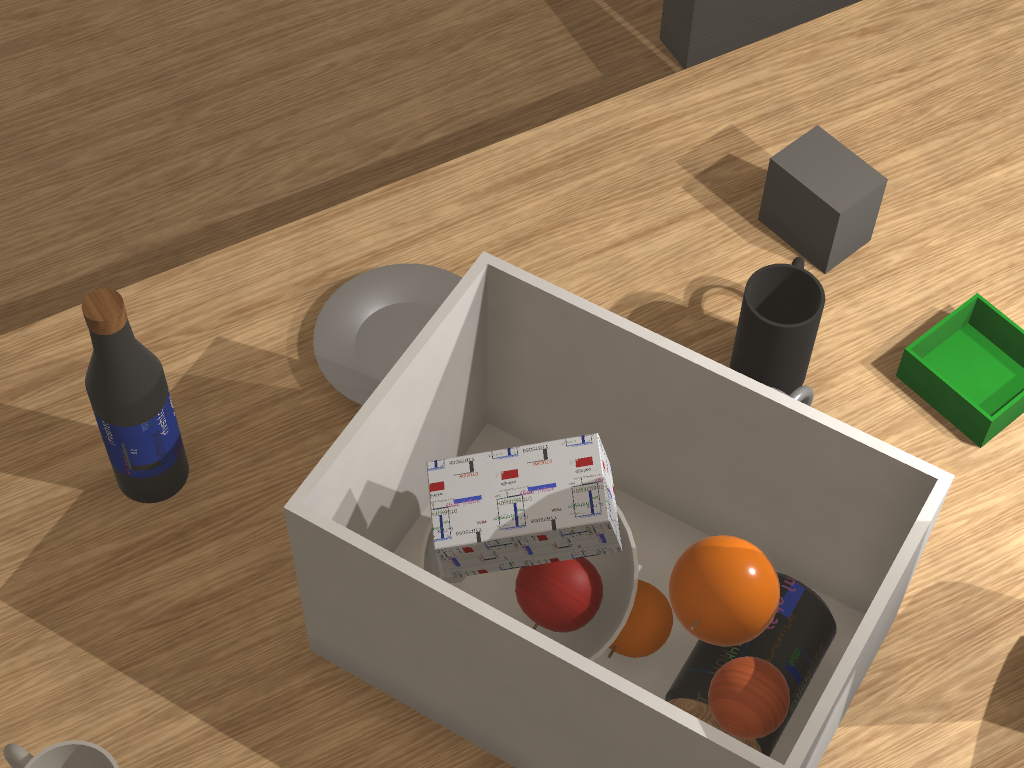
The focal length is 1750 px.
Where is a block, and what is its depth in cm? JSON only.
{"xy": [821, 198], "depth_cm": 152.3}
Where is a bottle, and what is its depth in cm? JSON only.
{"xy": [132, 404], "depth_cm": 132.4}
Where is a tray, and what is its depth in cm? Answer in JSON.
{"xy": [970, 369], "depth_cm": 152.1}
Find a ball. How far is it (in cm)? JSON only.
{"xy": [749, 697], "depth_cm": 119.4}
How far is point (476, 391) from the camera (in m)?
1.419
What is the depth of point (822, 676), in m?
1.355
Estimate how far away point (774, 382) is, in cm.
148.1
